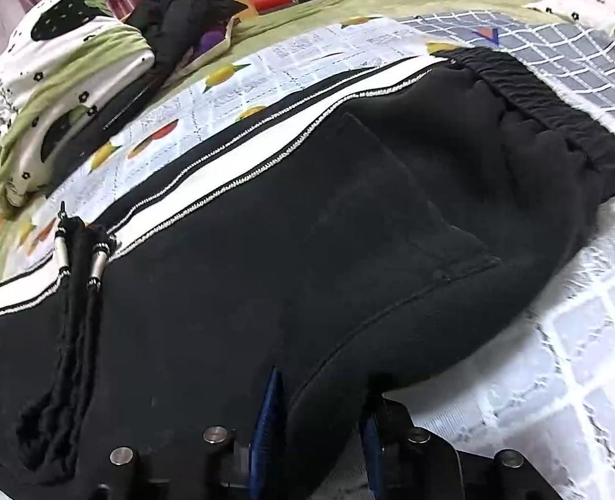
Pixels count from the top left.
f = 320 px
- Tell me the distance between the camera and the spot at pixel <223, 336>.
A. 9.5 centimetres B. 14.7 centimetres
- B. 14.7 centimetres
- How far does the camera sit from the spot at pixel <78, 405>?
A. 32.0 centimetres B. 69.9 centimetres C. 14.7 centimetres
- C. 14.7 centimetres
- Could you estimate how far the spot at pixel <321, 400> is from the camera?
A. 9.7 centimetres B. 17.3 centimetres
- A. 9.7 centimetres
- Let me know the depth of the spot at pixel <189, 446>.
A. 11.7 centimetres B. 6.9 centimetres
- B. 6.9 centimetres
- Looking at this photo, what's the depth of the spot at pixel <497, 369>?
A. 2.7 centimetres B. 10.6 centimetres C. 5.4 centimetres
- B. 10.6 centimetres
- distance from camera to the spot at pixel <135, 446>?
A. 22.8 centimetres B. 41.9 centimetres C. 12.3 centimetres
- C. 12.3 centimetres
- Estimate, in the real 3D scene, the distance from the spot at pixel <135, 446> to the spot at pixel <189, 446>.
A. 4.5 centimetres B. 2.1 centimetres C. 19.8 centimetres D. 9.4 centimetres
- D. 9.4 centimetres
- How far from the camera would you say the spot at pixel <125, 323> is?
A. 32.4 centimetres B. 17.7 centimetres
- B. 17.7 centimetres
